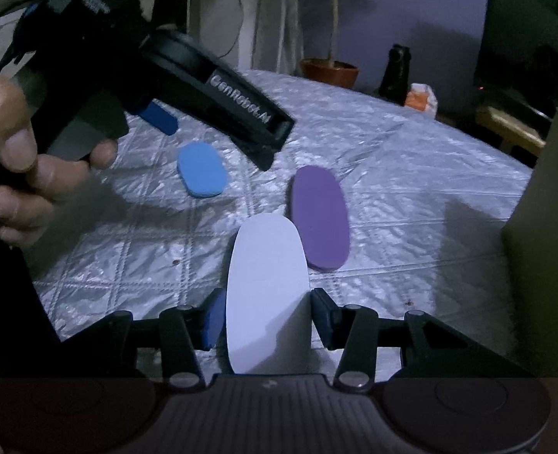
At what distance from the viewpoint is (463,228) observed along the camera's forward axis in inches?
10.02

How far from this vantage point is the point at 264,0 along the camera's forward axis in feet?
3.35

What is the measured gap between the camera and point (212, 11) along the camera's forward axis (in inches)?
42.30

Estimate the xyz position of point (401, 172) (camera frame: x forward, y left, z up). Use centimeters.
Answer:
(32.6, -15.0, 6.7)

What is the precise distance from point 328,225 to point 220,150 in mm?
171

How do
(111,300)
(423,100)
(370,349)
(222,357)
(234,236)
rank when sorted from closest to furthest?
(370,349)
(222,357)
(111,300)
(234,236)
(423,100)

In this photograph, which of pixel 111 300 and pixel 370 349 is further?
pixel 111 300

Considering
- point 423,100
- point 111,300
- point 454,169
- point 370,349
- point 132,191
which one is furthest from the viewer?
point 423,100

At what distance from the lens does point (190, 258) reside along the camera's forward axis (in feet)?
0.67

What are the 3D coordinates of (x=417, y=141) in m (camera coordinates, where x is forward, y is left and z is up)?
(0.409, -0.221, 0.137)

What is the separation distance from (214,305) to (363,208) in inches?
7.32

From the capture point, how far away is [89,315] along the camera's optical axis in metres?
0.16

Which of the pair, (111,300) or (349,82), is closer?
(111,300)

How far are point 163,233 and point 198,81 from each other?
0.467 feet

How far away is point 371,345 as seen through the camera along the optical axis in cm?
7.3

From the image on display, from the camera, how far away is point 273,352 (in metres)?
0.13

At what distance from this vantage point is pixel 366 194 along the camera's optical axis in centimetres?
28.2

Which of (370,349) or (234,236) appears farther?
(234,236)

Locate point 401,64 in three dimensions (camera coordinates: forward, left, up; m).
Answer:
(0.985, -0.513, 0.673)

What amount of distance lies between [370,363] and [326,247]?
0.512ft

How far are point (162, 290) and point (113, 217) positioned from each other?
4.06 inches

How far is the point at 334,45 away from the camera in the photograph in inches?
39.46

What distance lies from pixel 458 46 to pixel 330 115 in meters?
1.09
